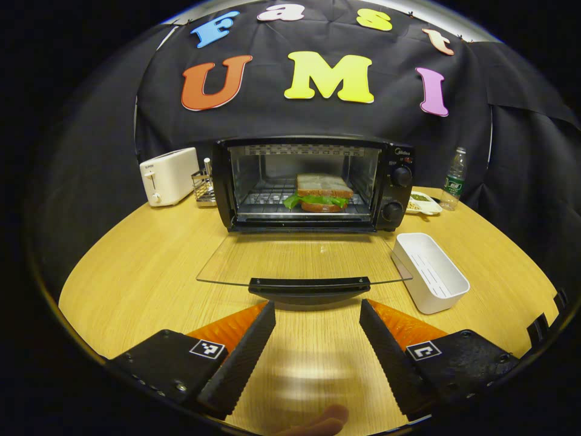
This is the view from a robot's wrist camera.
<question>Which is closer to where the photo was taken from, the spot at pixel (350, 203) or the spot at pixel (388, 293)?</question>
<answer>spot at pixel (388, 293)</answer>
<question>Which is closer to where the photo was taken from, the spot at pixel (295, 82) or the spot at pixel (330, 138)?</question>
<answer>spot at pixel (330, 138)</answer>
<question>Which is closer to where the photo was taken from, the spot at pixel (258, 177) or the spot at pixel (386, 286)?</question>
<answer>spot at pixel (386, 286)</answer>
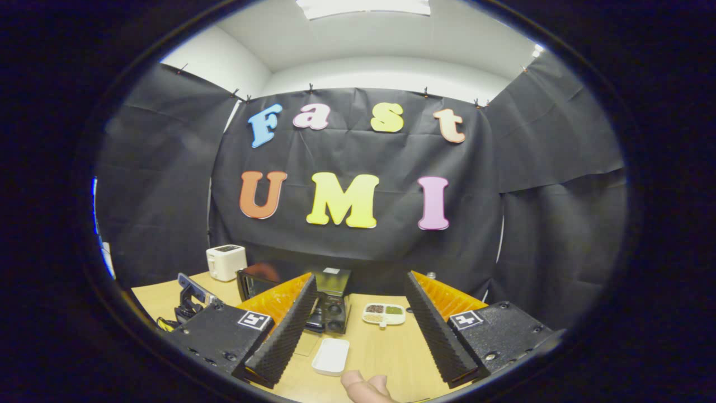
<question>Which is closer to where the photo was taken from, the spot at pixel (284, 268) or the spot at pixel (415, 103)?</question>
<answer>spot at pixel (284, 268)</answer>
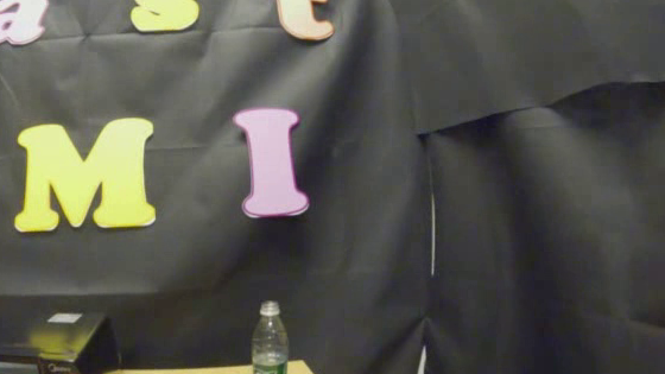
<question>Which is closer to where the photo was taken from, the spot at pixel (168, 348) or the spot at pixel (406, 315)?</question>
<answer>spot at pixel (168, 348)</answer>
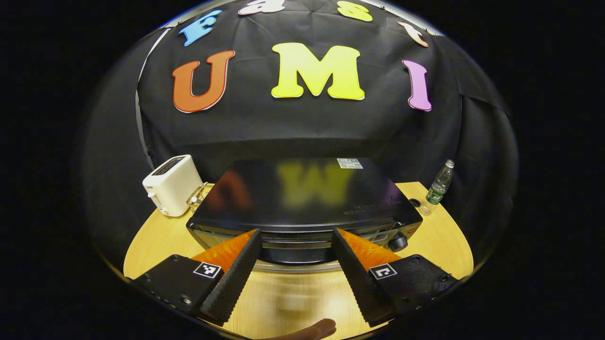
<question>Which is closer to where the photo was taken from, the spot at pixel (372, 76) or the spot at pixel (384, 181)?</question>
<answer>spot at pixel (384, 181)</answer>
